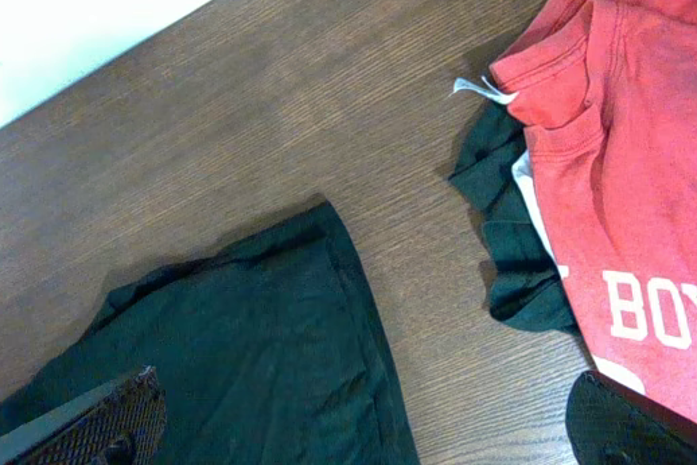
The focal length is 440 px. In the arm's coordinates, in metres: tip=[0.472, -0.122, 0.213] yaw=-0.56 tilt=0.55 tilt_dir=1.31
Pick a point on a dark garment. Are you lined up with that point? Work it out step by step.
Dark garment: pixel (528, 302)
Where the gripper would land: (420, 312)
Offset right in the image ≈ 0.071 m
Offset up in the image ≈ 0.009 m
Image right, in the arm's axes = (cos(yaw), sin(yaw)) = (cos(-0.56), sin(-0.56)) = (0.847, -0.531)
Image up, in the arm's axes = (-sin(yaw), cos(yaw)) = (0.531, 0.847)
Move = offset right × image right + offset up × image up = 0.071 × (0.847, -0.531) + 0.009 × (0.531, 0.847) = (0.065, -0.030) m
New position = tip + move = (0.472, -0.122) + (0.065, -0.030) = (0.537, -0.152) m
Distance to move = √(0.065² + (-0.030)²) = 0.072 m
Lined up (within 0.02 m)? 0.072 ≥ 0.02, so no
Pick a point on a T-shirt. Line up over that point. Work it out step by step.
T-shirt: pixel (657, 103)
Where the gripper would land: (420, 312)
Offset right in the image ≈ 0.148 m
Offset up in the image ≈ 0.134 m
Image right, in the arm's axes = (cos(yaw), sin(yaw)) = (cos(-0.56), sin(-0.56)) = (0.847, -0.531)
Image up, in the arm's axes = (-sin(yaw), cos(yaw)) = (0.531, 0.847)
Move = offset right × image right + offset up × image up = 0.148 × (0.847, -0.531) + 0.134 × (0.531, 0.847) = (0.197, 0.035) m
New position = tip + move = (0.472, -0.122) + (0.197, 0.035) = (0.669, -0.087) m
Distance to move = √(0.197² + 0.035²) = 0.200 m
Lined up already (within 0.02 m)? 0.200 ≥ 0.02, so no
